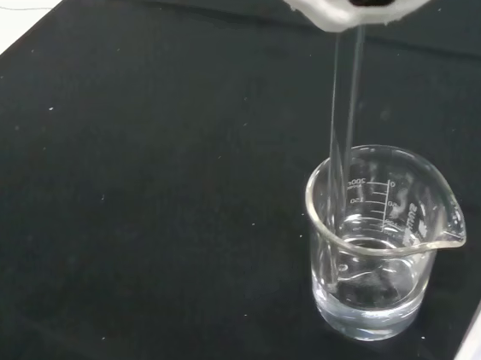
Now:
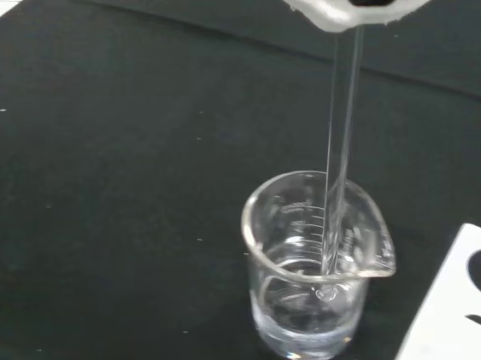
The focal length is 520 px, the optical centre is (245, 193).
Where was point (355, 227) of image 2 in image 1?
[420, 200]
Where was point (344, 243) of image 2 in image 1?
[407, 218]
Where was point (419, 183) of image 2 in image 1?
[475, 157]
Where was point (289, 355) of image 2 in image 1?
[352, 334]
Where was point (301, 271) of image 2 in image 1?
[359, 250]
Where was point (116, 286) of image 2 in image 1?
[175, 273]
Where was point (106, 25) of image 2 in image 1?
[144, 20]
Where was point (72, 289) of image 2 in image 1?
[132, 278]
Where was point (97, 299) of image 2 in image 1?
[158, 286]
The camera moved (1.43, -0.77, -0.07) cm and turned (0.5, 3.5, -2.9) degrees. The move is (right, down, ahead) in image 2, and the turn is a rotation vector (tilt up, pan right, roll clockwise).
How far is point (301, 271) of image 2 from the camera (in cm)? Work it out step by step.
In image 1: (359, 250)
Lens distortion: small
With the camera's turn undone = (359, 250) rotated by (-0.5, -3.5, 2.9) degrees = (323, 259)
Disparity in x = 323 - 301 = 22 px
Pixels from centre = 323 - 245 = 78 px
Depth = (focal length * move right - pixels from centre * move ahead) / disparity = (520 * 1.43 - 78 * (-0.07)) / 22 = (743.6 - (-5.46)) / 22 = 749.06 / 22 = 34.0 cm
